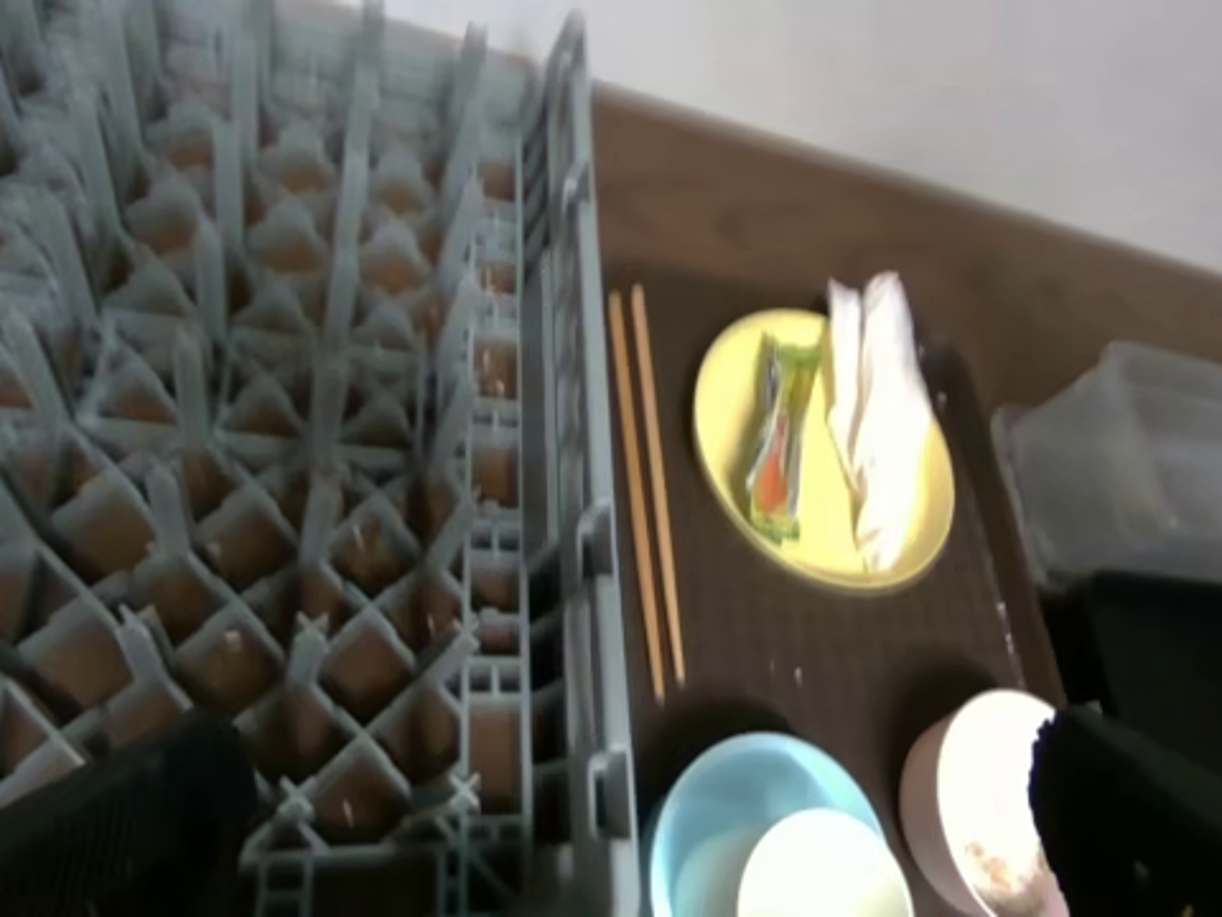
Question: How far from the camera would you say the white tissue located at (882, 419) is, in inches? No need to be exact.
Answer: About 21 inches

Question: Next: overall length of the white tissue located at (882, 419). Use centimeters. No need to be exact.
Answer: About 17 centimeters

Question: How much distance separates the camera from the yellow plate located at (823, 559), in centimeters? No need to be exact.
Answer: About 49 centimeters

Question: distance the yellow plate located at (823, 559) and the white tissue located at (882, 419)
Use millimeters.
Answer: About 103 millimeters

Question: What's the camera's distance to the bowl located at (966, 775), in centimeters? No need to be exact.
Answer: About 44 centimeters

